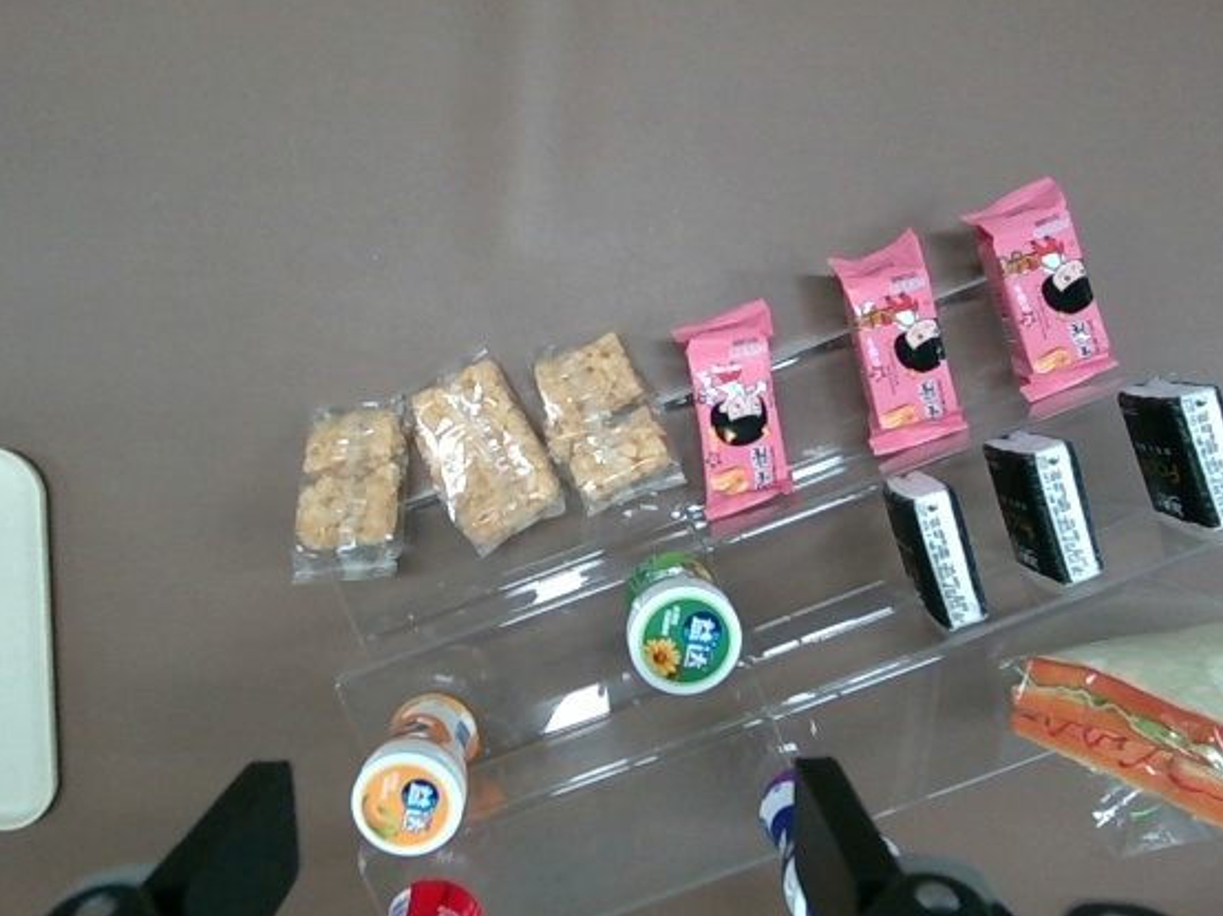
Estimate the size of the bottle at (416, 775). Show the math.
True size ≈ 9.1 cm
Edge pixels: (390, 853), (443, 696)
Size in the image = √((443 − 390)² + (853 − 696)²) = 166 px
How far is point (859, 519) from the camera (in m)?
0.576
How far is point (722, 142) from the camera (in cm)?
55.0
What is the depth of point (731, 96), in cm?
54.7
